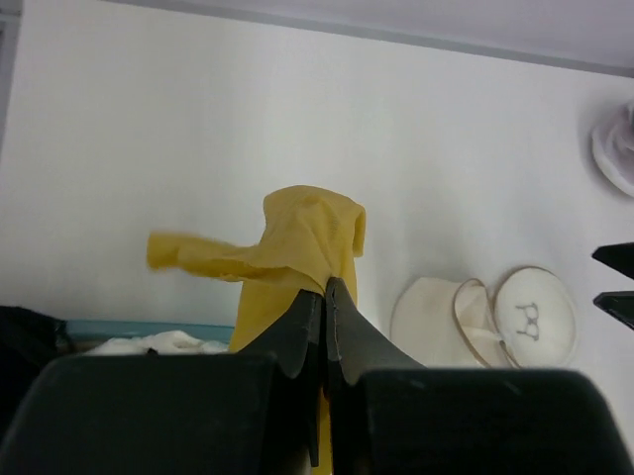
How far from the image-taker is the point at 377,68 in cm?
61.9

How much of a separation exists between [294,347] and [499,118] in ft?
2.26

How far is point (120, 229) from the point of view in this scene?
0.48 meters

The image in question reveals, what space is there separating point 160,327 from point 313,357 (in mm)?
351

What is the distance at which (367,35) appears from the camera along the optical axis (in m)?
0.63

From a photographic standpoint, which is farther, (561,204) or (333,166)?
(561,204)

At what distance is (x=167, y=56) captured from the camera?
54.2 cm

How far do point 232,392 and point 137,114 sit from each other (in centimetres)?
56.7

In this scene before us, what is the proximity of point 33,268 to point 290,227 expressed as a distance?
17.19 inches

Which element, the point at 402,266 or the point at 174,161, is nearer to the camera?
the point at 174,161

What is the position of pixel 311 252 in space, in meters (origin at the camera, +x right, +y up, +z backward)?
(-0.004, -0.005, -0.145)

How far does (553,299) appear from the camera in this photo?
0.60 meters

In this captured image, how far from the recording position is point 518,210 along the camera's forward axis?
0.62 m

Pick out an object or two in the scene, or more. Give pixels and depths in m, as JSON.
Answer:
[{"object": "mustard-yellow bra", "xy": [298, 248], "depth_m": 0.146}]

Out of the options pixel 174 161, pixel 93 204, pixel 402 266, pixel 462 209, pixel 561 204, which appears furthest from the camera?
pixel 561 204

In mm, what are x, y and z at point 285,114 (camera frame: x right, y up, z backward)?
(-53, 181, -564)

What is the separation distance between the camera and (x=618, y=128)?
635mm

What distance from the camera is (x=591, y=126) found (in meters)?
0.70
